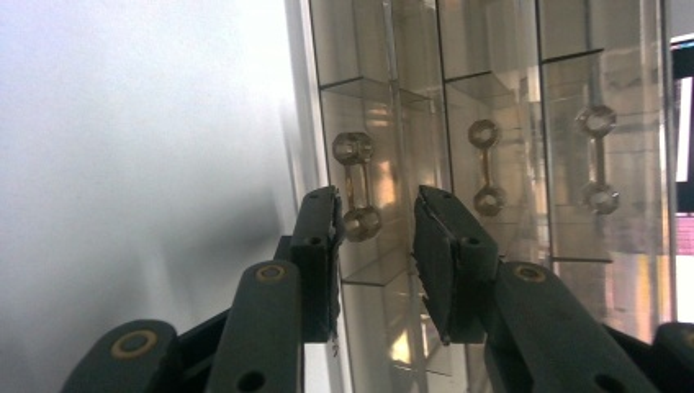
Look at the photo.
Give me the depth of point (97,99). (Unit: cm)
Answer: ~7.1 centimeters.
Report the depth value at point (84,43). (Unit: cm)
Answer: ~7.0 centimeters.
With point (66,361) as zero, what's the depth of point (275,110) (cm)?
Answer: ~5.0 centimeters.
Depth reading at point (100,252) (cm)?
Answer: ~7.1 centimeters.
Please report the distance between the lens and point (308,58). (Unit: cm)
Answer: ~11.5 centimeters.
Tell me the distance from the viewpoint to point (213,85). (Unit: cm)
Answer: ~9.6 centimeters.
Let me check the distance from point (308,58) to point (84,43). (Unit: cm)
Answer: ~6.2 centimeters.
